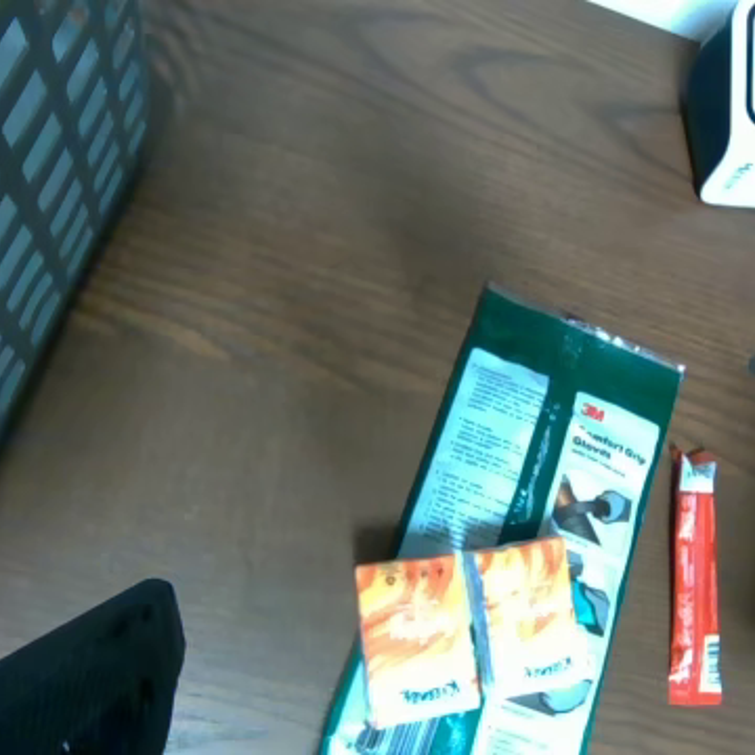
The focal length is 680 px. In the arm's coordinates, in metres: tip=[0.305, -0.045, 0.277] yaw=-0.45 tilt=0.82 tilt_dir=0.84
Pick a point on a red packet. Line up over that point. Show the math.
Red packet: pixel (695, 636)
Where the gripper would land: (316, 607)
Offset right in the picture: about 0.218 m
Offset up in the picture: about -0.015 m
Picture right, in the arm's axes = (cos(yaw), sin(yaw)) = (cos(-0.45), sin(-0.45)) = (0.900, -0.435)
Picture up, in the arm's axes = (-sin(yaw), cos(yaw)) = (0.435, 0.900)
Move = offset right * picture right + offset up * picture up = 0.218 * (0.900, -0.435) + (-0.015) * (0.435, 0.900) = (0.190, -0.108) m
New position = tip + move = (0.305, -0.045) + (0.190, -0.108) = (0.495, -0.153) m
Length of the move = sqrt(0.190^2 + (-0.108)^2) = 0.219 m
Already lined up (within 0.02 m)? 0.219 >= 0.02, so no
